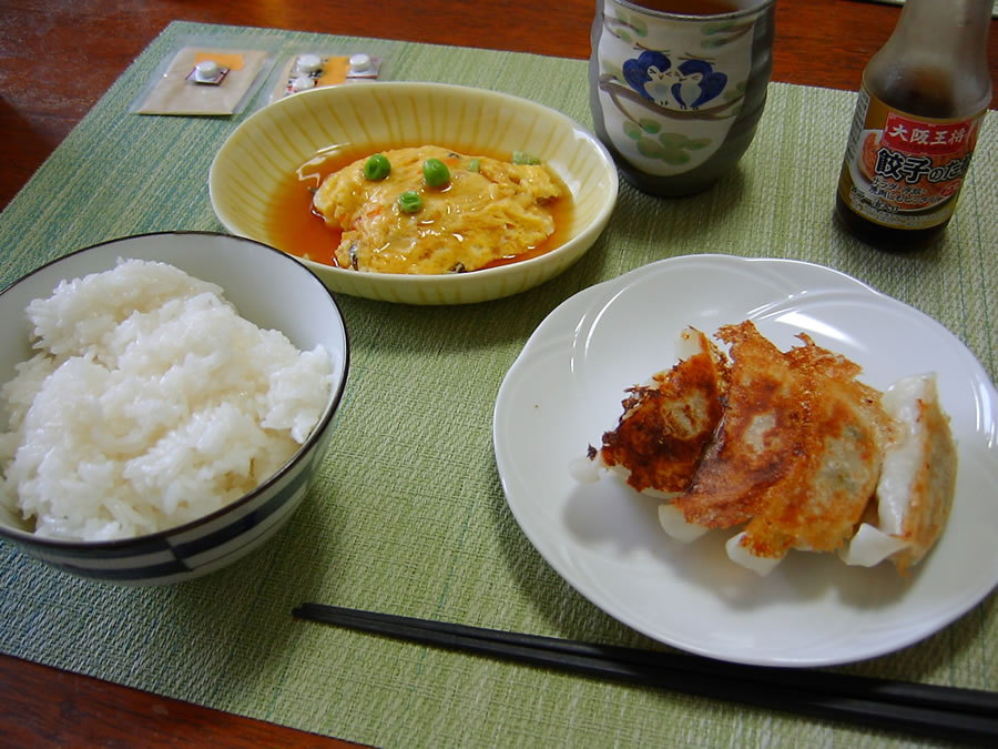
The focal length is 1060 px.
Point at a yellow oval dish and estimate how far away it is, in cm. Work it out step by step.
Position in the image: (405, 124)
Edge pixels: (219, 154), (614, 188)
Size in pixels = √((614 - 219)² + (188 - 154)²) = 396 px
Real size ≈ 20.1 cm
Distance = focal length · real size / size in pixels = 1060 · 20.1 / 396 = 53.8 cm
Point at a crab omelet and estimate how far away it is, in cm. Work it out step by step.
Position in the image: (444, 212)
Edge pixels: (324, 219), (561, 196)
Size in pixels = √((561 - 324)² + (219 - 196)²) = 238 px
Real size ≈ 11.2 cm
Distance = focal length · real size / size in pixels = 1060 · 11.2 / 238 = 49.9 cm
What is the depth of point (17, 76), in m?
0.62
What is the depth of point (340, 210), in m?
0.51
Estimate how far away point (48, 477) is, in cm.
35.1
